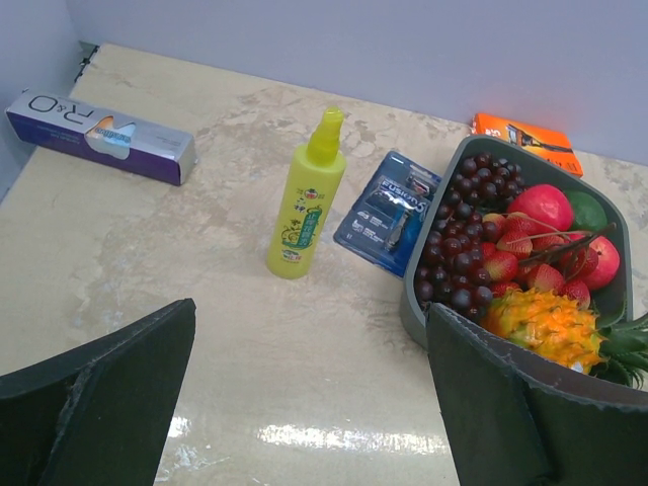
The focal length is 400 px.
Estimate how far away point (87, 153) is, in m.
0.444
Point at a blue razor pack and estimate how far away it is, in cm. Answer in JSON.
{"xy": [379, 230], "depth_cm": 50.1}
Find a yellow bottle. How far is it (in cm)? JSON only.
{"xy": [318, 166], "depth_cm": 30.4}
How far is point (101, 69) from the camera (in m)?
0.538
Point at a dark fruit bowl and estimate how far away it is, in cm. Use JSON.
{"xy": [539, 171], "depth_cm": 56.9}
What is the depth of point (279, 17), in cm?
53.9
